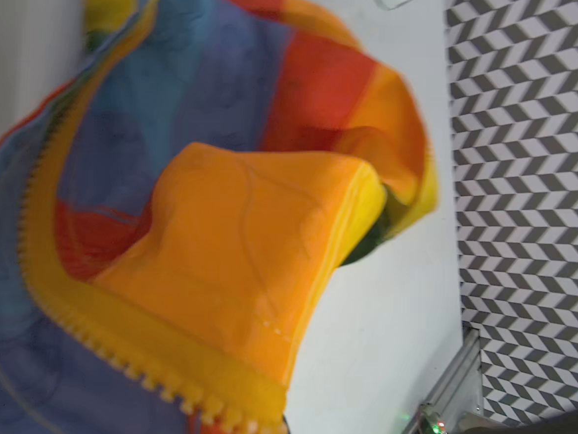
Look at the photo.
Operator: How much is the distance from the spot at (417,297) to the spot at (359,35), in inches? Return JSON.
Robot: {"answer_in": 13}
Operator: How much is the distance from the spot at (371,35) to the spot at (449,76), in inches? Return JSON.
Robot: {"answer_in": 9}
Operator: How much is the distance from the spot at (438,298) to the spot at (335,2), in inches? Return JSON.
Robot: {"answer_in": 16}
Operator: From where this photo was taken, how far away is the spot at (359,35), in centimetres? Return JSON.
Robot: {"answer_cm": 36}
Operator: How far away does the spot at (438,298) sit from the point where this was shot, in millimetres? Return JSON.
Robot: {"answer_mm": 543}
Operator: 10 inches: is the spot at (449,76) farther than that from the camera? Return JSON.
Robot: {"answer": true}
